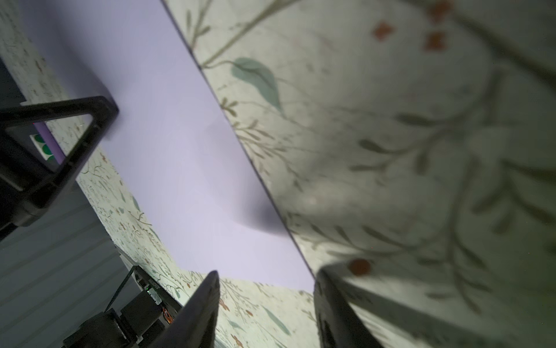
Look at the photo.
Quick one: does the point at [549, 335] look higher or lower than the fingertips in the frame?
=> In the frame, the point at [549, 335] appears lower than the fingertips.
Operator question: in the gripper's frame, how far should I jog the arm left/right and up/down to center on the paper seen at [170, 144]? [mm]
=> It's 61 millimeters to the left and 48 millimeters up.
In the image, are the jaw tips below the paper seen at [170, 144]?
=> Yes.
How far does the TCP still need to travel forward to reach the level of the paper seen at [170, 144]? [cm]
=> Something like 5.0 centimeters.
